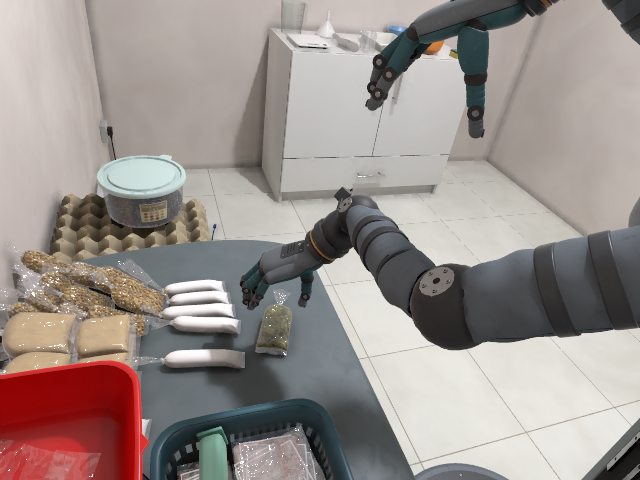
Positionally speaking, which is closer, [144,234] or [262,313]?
[262,313]

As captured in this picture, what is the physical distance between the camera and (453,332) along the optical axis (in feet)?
1.276

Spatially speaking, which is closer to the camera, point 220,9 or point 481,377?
point 481,377

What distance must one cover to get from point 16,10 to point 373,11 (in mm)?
1897

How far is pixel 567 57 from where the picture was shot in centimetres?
258.8

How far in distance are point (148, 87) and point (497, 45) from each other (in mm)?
2094

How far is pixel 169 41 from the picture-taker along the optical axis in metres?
2.187

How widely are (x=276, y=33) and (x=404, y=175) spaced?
1028 mm

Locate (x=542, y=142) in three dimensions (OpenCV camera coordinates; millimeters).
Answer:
(1409, -617, 2807)

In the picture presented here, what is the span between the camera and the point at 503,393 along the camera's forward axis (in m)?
1.590

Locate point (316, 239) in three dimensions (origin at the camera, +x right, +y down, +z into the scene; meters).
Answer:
(-0.005, -0.001, 0.654)

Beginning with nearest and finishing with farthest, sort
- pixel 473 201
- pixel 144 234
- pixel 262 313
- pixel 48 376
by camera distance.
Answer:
pixel 48 376
pixel 262 313
pixel 144 234
pixel 473 201

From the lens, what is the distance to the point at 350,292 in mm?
1922

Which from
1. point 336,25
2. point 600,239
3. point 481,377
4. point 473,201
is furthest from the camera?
point 473,201

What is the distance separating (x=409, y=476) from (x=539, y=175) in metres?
2.672

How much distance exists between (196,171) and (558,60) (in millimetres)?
2252

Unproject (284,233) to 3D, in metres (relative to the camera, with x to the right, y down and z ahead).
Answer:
(-0.177, -0.032, 2.213)

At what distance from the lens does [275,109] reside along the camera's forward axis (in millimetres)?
2319

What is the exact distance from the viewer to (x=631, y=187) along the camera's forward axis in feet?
7.539

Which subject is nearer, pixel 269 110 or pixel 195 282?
pixel 195 282

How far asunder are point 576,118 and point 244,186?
1.957m

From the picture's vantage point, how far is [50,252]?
3.297 ft

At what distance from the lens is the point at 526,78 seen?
2885mm
